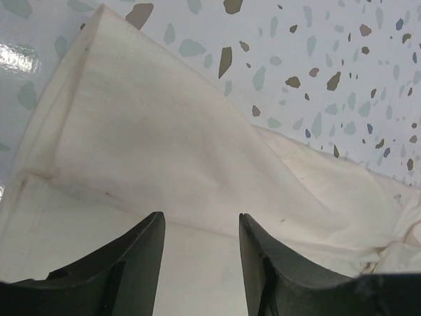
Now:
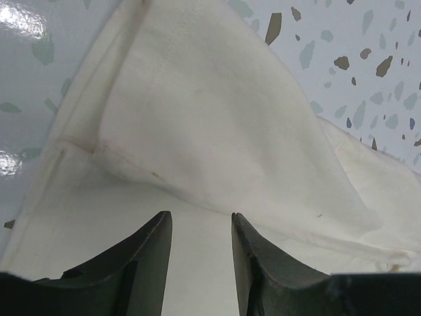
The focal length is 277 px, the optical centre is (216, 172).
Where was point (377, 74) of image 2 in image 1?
[328, 89]
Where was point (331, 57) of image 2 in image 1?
[282, 78]
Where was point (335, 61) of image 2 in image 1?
[286, 82]
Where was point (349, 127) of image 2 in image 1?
[308, 137]
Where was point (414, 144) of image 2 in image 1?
[376, 147]
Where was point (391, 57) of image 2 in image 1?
[339, 72]
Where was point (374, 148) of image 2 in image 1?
[336, 154]
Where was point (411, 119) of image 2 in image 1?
[368, 124]
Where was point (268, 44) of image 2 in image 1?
[222, 73]
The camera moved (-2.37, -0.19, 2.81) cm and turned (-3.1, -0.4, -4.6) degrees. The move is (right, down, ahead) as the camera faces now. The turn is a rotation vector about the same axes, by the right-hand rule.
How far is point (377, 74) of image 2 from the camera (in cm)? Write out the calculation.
In image 1: (328, 89)
Lens distortion: small
Without the rotation = (328, 89) rotated by (3.1, 0.4, 4.6) degrees = (339, 82)
Parallax in x = 339 - 377 = -38 px
Pixels from centre = 339 - 216 = 123 px
Depth = (focal length * move right - pixels from centre * move ahead) / parallax = (277 * (-2.37) - 123 * 2.81) / (-38) = (-656.49 - 345.63) / (-38) = -1002.12 / (-38) = 26.4 cm
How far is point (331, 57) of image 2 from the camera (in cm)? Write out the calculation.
In image 1: (282, 78)
Lens distortion: small
Without the rotation = (282, 78) rotated by (3.1, 0.4, 4.6) degrees = (293, 67)
Parallax in x = 293 - 331 = -38 px
Pixels from centre = 293 - 216 = 77 px
Depth = (focal length * move right - pixels from centre * move ahead) / parallax = (277 * (-2.37) - 77 * 2.81) / (-38) = (-656.49 - 216.37) / (-38) = -872.86 / (-38) = 23.0 cm
